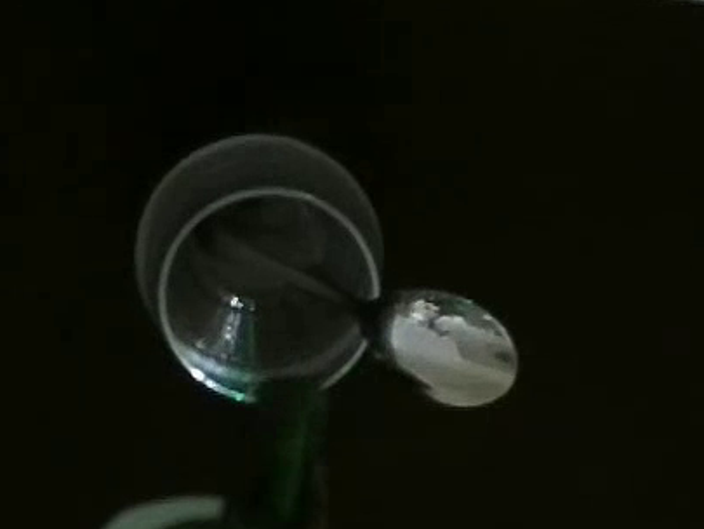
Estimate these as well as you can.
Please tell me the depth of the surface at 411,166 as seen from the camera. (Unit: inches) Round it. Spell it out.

Twenty inches.

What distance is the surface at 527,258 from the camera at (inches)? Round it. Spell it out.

Twenty-one inches.

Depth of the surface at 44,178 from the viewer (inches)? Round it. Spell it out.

Twenty inches.

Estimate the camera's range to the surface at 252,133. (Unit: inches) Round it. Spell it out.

Twenty inches.

